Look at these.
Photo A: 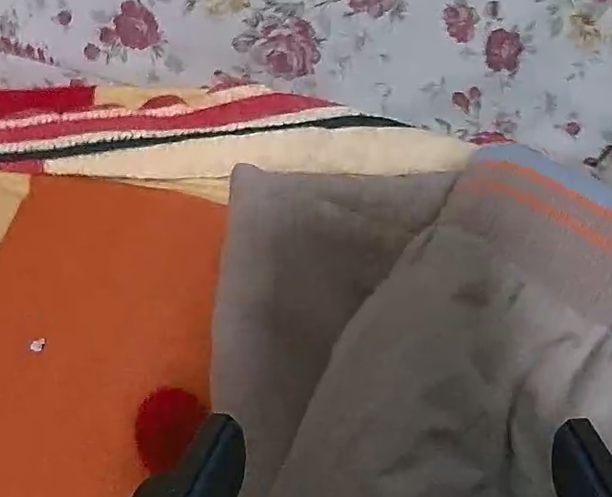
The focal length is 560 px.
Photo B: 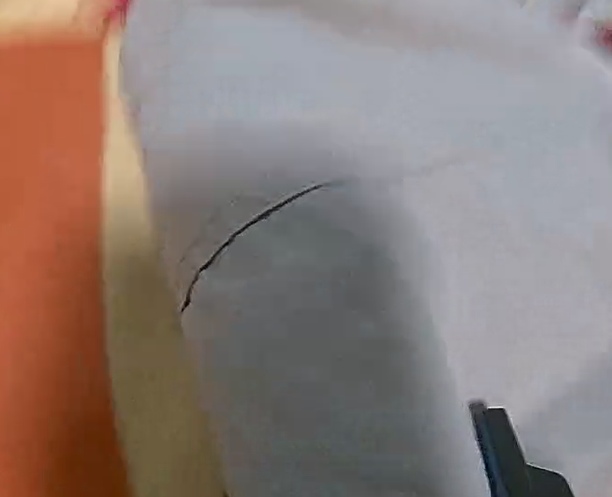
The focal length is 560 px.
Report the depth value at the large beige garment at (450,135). Roughly 5.6 in
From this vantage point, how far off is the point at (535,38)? Roughly 6.7 in
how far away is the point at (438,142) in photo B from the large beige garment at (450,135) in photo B Roughly 0.2 in
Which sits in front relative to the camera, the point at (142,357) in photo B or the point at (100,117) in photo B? The point at (142,357) in photo B
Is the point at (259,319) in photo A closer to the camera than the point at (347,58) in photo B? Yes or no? No
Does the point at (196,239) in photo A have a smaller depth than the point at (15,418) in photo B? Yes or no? No
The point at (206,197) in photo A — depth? Roughly 9.7 in
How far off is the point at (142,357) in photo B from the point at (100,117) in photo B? Roughly 5.1 in
